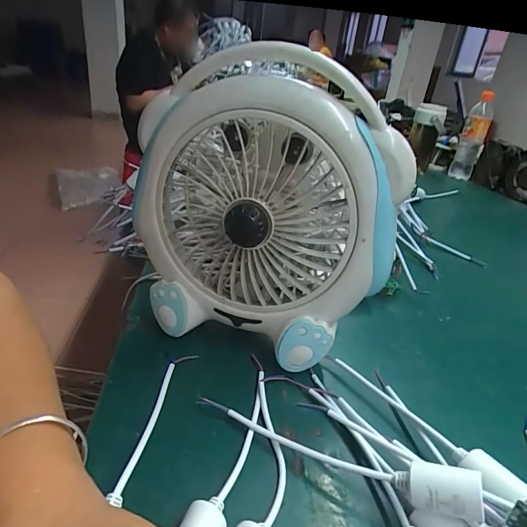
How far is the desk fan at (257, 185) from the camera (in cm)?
37.2
